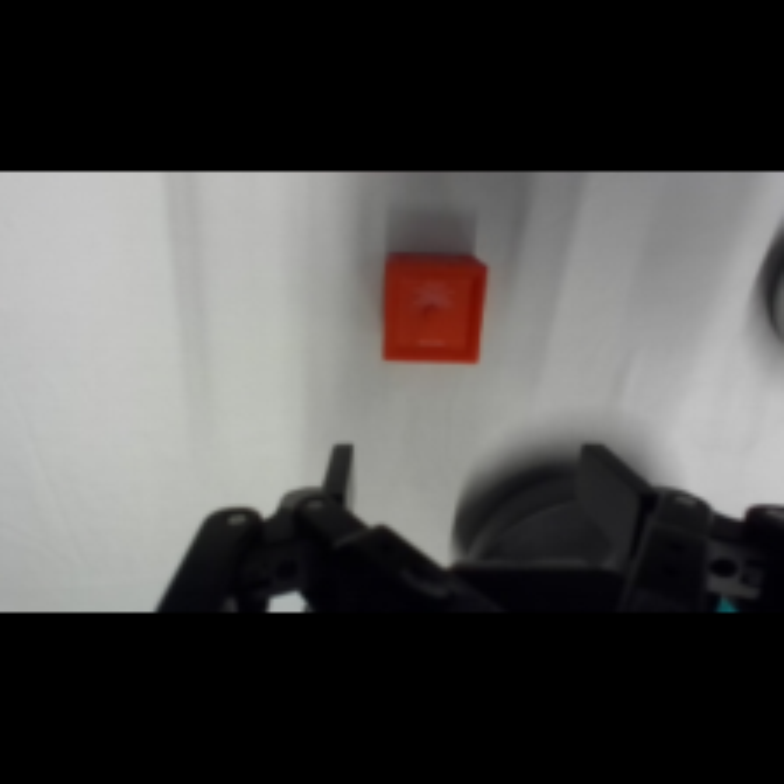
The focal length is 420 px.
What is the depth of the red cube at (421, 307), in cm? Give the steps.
Actual size ~ 5.2 cm
Edges: (388, 306), (482, 310)
Size in pixels = sqrt((482 - 388)**2 + (310 - 306)**2) = 94 px
Distance from the camera = focal length * actual size / size in pixels = 420 * 5.2 / 94 = 23.2 cm
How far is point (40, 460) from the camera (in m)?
0.34
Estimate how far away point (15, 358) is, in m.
0.31
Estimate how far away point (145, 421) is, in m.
0.32
